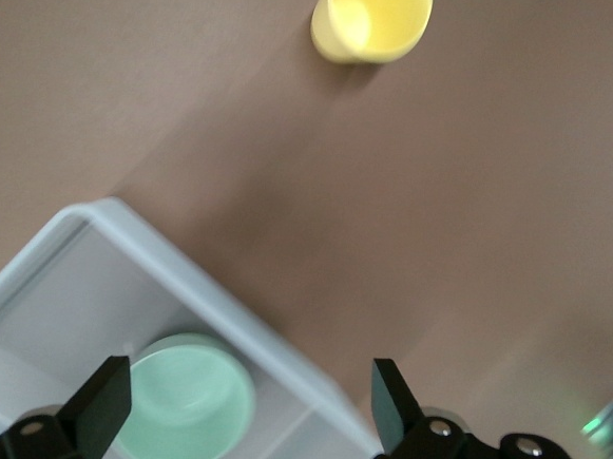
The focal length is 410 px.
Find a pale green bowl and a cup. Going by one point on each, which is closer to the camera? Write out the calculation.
Pale green bowl: at (192, 412), depth ≈ 40.0 cm
Cup: at (375, 4), depth ≈ 34.1 cm
Depths: 34.1 < 40.0
Closer to the camera: cup
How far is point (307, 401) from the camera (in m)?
0.432
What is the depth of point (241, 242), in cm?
37.8
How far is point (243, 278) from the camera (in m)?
0.387
